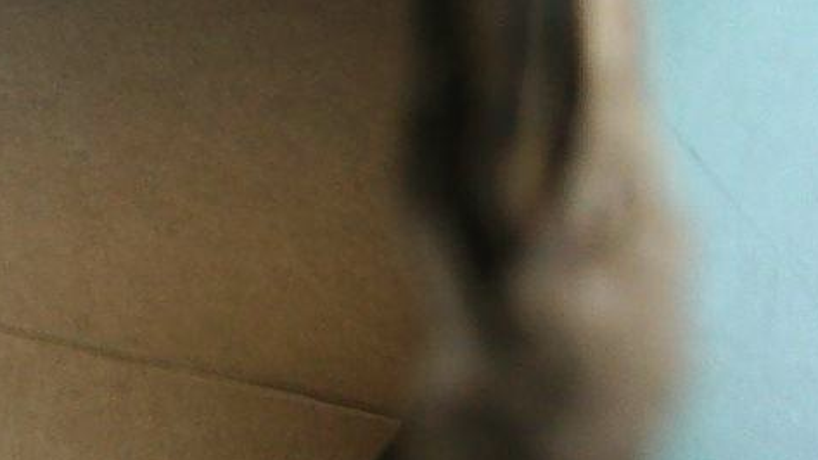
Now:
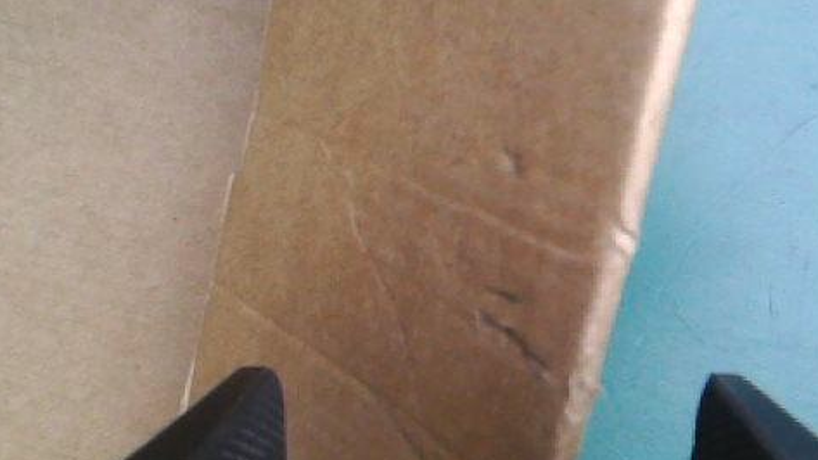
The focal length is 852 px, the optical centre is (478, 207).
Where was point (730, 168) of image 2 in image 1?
out of view
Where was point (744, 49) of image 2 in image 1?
out of view
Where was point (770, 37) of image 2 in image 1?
out of view
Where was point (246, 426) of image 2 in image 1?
on the gripper
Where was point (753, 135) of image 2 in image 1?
out of view
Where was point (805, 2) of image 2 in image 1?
out of view
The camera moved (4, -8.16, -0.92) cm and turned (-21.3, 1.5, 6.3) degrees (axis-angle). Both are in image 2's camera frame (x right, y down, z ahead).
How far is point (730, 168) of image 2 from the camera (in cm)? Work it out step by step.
Same point in image 1: out of view, so can't triangulate
Depth by eye ≈ 21.0 cm
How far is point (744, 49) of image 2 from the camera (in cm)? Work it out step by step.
Same point in image 1: out of view, so can't triangulate
Depth by eye ≈ 20.6 cm
